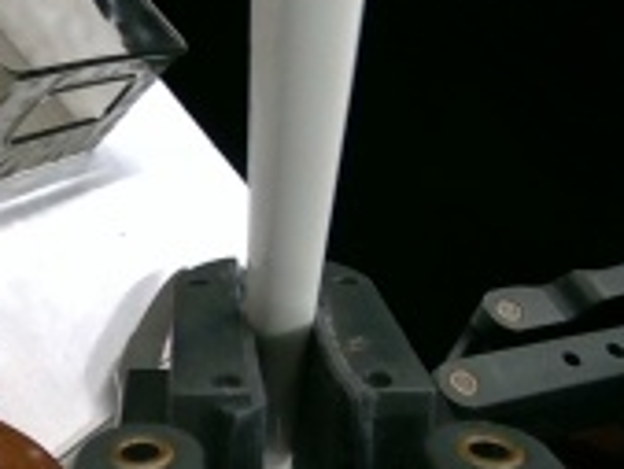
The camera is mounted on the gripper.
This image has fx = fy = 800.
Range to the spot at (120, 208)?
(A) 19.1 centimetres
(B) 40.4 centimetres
(B) 40.4 centimetres
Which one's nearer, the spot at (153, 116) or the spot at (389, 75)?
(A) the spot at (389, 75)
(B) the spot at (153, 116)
(B) the spot at (153, 116)
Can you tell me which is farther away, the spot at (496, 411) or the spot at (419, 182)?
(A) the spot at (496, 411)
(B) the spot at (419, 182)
(B) the spot at (419, 182)
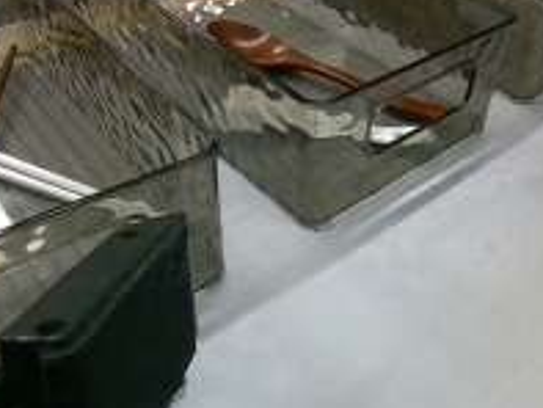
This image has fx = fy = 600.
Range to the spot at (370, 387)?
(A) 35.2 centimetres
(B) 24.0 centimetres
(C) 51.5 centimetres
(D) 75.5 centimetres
(B) 24.0 centimetres
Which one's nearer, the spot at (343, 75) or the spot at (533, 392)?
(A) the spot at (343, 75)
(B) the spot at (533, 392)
(B) the spot at (533, 392)
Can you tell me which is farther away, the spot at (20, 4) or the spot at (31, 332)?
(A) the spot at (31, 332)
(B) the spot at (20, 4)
(B) the spot at (20, 4)
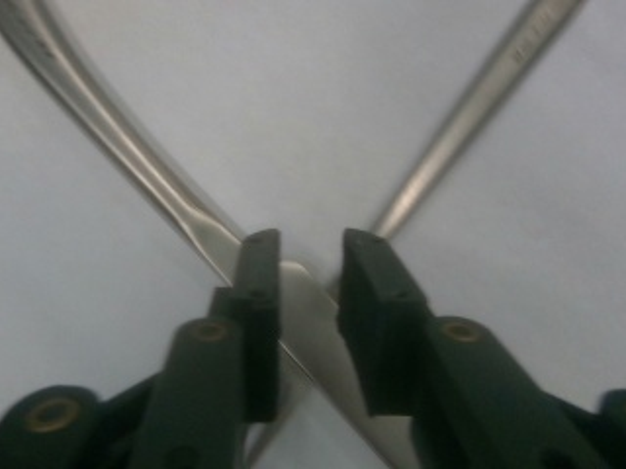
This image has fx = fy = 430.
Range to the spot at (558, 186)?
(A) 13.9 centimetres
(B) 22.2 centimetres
(A) 13.9 centimetres
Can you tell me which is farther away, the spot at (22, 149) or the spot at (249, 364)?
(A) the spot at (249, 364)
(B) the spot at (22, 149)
(B) the spot at (22, 149)
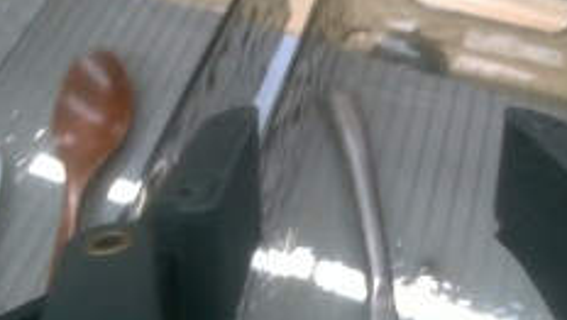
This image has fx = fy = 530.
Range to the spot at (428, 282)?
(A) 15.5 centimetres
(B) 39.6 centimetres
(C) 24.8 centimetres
(C) 24.8 centimetres
